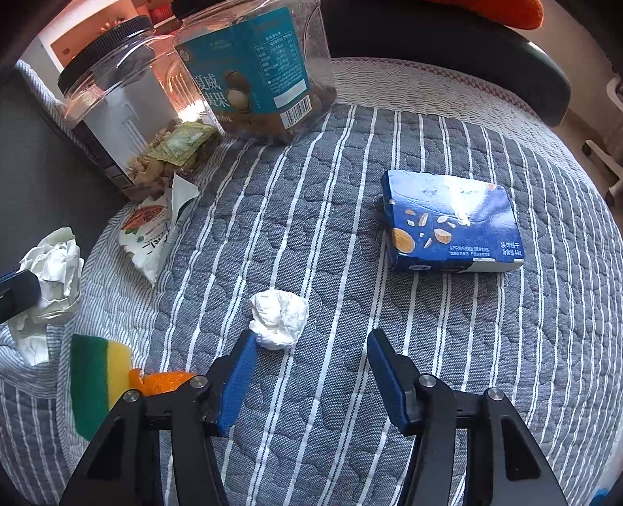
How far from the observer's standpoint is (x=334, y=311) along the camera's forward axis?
0.445 ft

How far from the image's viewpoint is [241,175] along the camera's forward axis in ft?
0.61

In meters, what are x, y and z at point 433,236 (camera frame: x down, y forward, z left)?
(-0.010, 0.119, -0.066)

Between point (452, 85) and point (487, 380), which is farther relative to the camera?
point (452, 85)

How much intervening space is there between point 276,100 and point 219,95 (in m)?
0.05

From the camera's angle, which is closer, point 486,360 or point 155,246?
point 486,360

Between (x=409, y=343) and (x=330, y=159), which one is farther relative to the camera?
(x=330, y=159)

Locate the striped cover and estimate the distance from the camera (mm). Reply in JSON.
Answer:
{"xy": [332, 231], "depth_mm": 154}

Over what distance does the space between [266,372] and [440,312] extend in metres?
0.11

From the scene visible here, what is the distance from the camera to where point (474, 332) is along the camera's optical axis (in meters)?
0.12

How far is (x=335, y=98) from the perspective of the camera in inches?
8.11

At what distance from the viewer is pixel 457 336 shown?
120 millimetres

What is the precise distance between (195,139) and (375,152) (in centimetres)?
16.0

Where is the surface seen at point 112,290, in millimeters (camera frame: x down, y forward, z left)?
(28, 160, 176)

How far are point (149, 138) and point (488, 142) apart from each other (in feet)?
1.06

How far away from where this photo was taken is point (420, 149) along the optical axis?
0.553 feet

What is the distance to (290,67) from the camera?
134 mm

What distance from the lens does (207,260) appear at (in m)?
0.16
